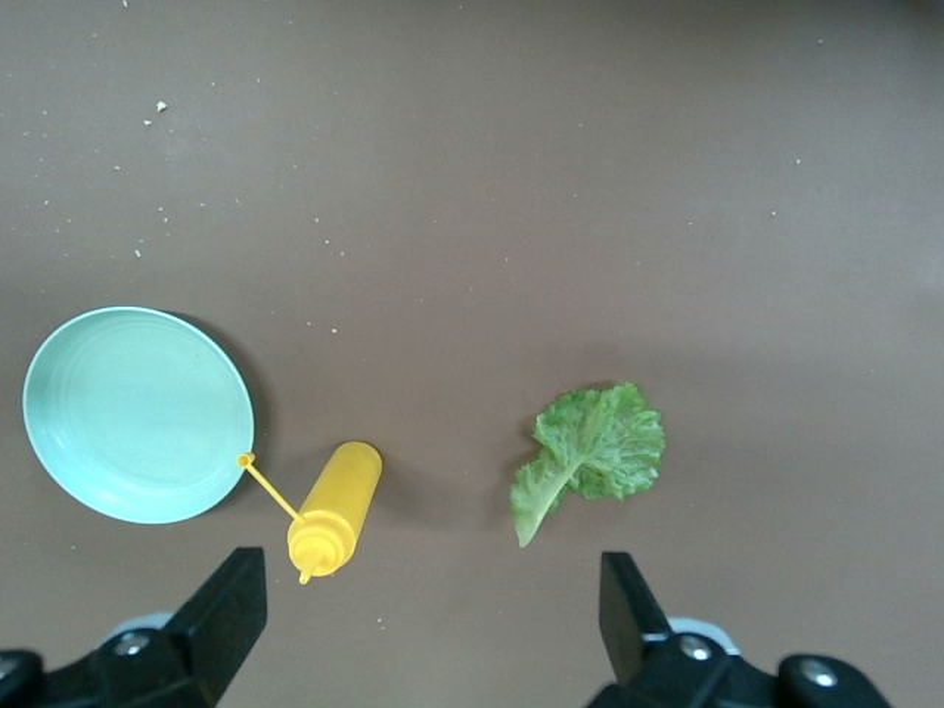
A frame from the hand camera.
Need the left-right offset of the green lettuce leaf at pixel <601, 438> wrt the fingertips. Use mm.
Answer: right 126
How far to the left or right of where the gripper is pointing is the yellow squeeze bottle at pixel <326, 527>? Use mm.
Answer: left 88
What distance along the pointing axis separates the jaws from the yellow squeeze bottle at pixel <326, 527>? Use mm.
Answer: 213
